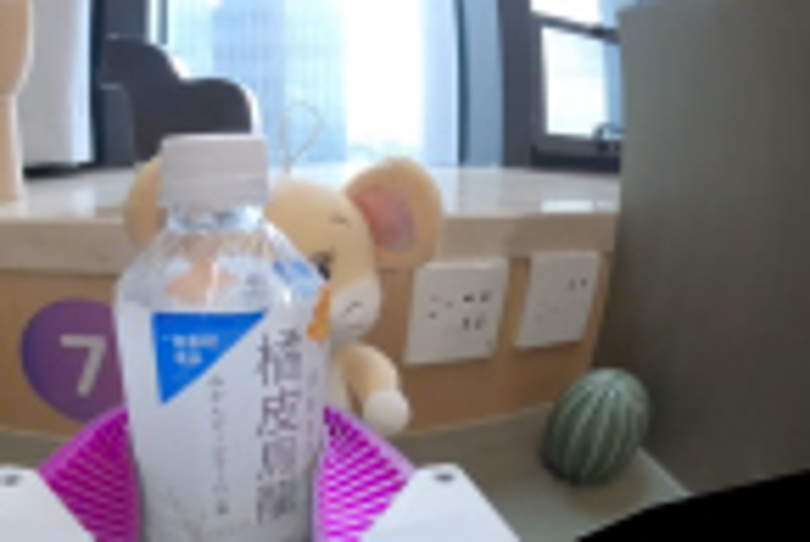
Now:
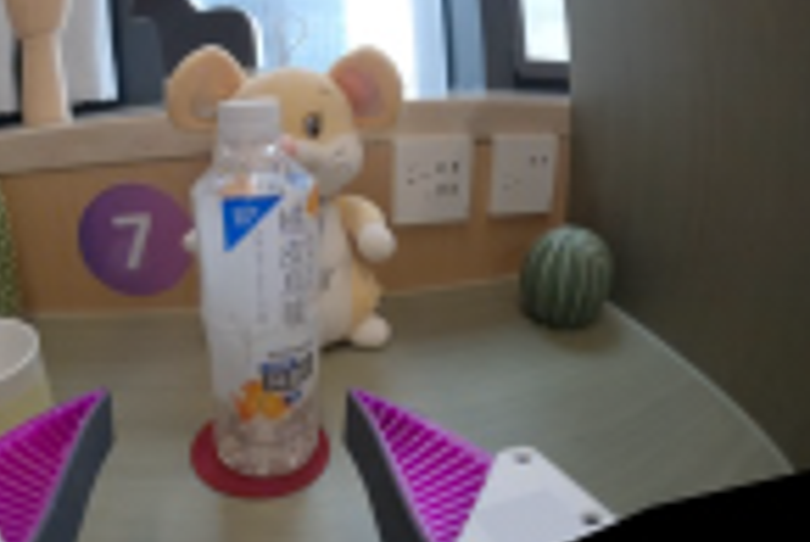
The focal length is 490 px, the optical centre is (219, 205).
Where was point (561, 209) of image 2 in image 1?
[594, 336]
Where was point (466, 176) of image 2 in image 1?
[496, 305]
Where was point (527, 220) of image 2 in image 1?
[557, 350]
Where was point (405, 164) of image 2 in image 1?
[426, 293]
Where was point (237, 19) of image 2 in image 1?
[229, 92]
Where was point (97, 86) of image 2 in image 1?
[69, 148]
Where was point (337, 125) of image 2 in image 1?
[354, 265]
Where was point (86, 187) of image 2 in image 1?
[30, 296]
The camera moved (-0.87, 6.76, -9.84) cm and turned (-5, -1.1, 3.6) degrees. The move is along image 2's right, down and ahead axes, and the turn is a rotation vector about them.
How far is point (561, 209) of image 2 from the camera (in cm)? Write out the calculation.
Same point in image 1: (594, 336)
Lens distortion: too large to triangulate
Estimated depth: about 47.2 cm
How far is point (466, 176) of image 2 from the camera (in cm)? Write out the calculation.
Same point in image 1: (496, 305)
Lens distortion: too large to triangulate
Estimated depth: about 46.1 cm
